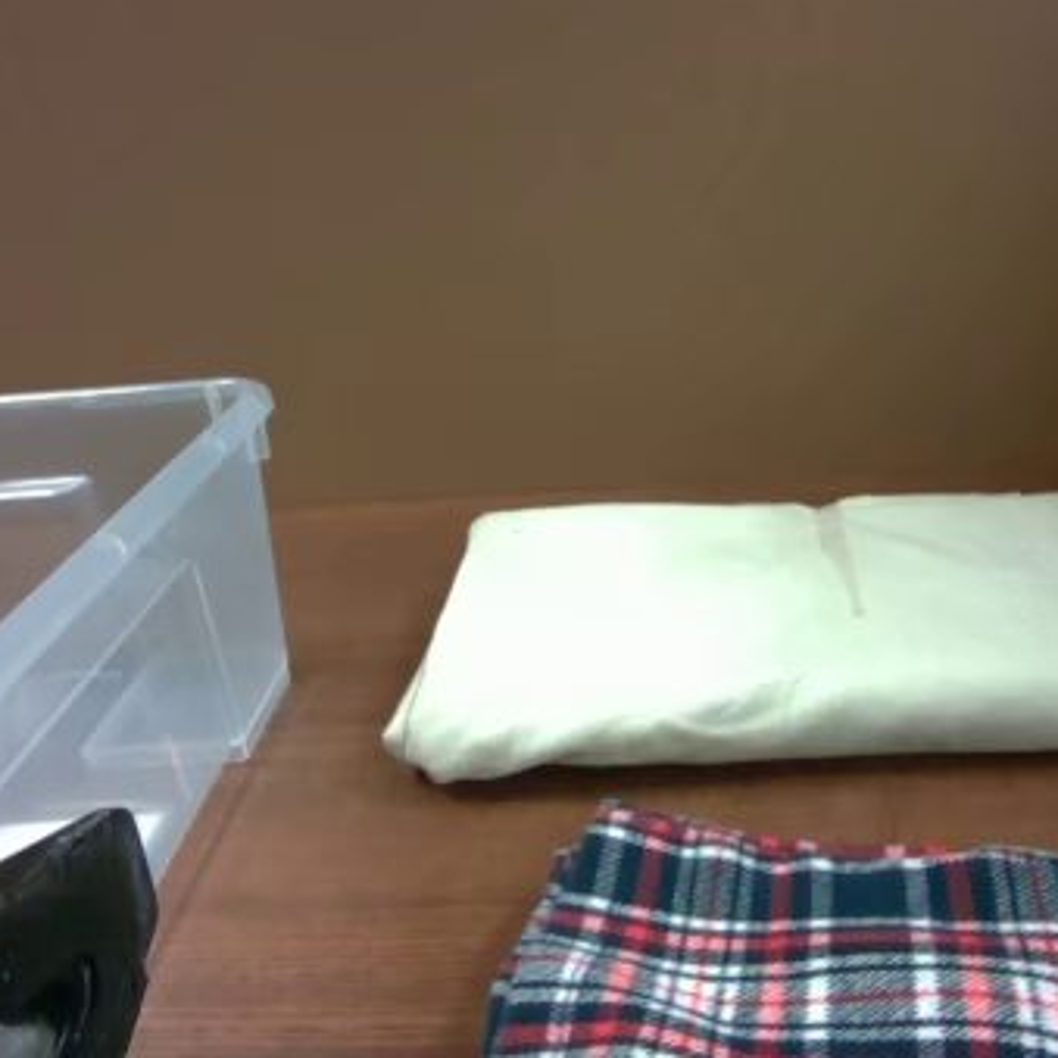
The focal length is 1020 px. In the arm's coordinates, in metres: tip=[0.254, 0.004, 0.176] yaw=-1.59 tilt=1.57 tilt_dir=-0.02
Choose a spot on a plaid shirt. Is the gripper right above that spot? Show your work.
Plaid shirt: pixel (828, 934)
Spot straight below the gripper: below the image
Error right in the image ≈ 0.034 m
Error up in the image ≈ 0.125 m
Image right, in the arm's axes = (cos(yaw), sin(yaw)) = (cos(-1.59), sin(-1.59)) = (-0.019, -1.000)
Image up, in the arm's axes = (-sin(yaw), cos(yaw)) = (1.000, -0.019)
Move = error right · image right + error up · image up = 0.034 · (-0.019, -1.000) + 0.125 · (1.000, -0.019) = (0.124, -0.036) m
Target = tip + move = (0.254, 0.004) + (0.124, -0.036) = (0.378, -0.032) m
Length of the move = √(0.124² + (-0.036)²) = 0.129 m
Lined up (within 0.02 m)? 0.129 ≥ 0.02, so no
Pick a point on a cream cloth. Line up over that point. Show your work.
Cream cloth: pixel (844, 638)
Spot straight below the gripper: below the image
Error right in the image ≈ 0.060 m
Error up in the image ≈ 0.268 m
Image right, in the arm's axes = (cos(yaw), sin(yaw)) = (cos(-1.59), sin(-1.59)) = (-0.019, -1.000)
Image up, in the arm's axes = (-sin(yaw), cos(yaw)) = (1.000, -0.019)
Move = error right · image right + error up · image up = 0.060 · (-0.019, -1.000) + 0.268 · (1.000, -0.019) = (0.267, -0.065) m
Target = tip + move = (0.254, 0.004) + (0.267, -0.065) = (0.521, -0.061) m
Length of the move = √(0.267² + (-0.065)²) = 0.275 m
Lined up before moving (within 0.02 m)? 0.275 ≥ 0.02, so no
